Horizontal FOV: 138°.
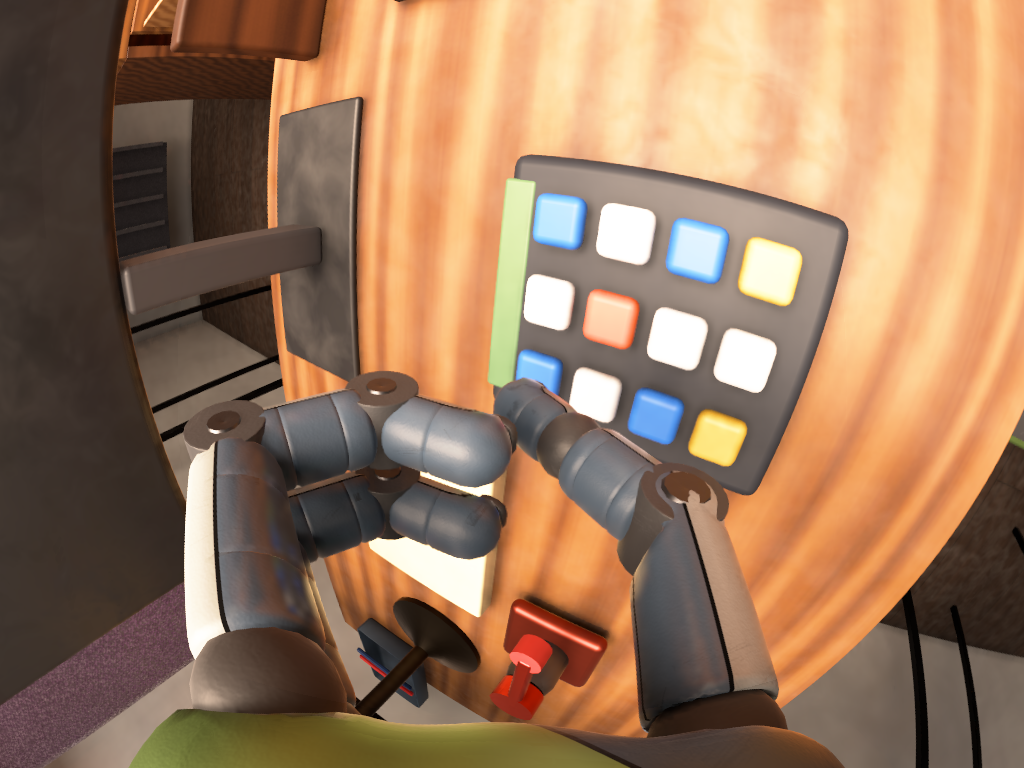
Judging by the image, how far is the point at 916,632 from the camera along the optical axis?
2.071 ft

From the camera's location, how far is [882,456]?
0.179 m

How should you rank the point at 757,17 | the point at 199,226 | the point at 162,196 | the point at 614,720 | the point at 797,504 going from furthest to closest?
the point at 199,226, the point at 162,196, the point at 614,720, the point at 797,504, the point at 757,17

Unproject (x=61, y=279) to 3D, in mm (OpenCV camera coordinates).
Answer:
(-286, -66, 155)

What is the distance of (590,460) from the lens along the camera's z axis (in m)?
0.093

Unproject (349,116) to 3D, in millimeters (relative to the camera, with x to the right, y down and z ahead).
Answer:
(-130, -214, 277)

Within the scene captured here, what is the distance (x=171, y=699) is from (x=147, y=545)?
773 mm

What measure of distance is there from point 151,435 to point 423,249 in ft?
0.859

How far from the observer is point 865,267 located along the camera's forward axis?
158mm

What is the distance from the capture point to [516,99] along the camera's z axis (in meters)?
0.220

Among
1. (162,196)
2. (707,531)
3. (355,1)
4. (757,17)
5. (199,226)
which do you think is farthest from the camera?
(199,226)

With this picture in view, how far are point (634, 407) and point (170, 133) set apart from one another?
3.141 m

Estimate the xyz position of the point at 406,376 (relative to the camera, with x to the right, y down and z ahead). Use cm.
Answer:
(-2.3, -0.2, 9.3)

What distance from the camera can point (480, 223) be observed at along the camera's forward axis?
0.265 m

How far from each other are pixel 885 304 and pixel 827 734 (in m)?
1.147

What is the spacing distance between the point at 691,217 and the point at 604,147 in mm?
69

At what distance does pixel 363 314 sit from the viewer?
35.5 centimetres

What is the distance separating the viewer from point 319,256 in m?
0.341

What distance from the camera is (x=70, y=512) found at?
0.605 ft

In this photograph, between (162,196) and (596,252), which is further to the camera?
(162,196)

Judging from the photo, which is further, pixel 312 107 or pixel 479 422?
pixel 312 107

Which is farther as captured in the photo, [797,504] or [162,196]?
[162,196]

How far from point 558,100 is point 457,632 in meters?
0.555
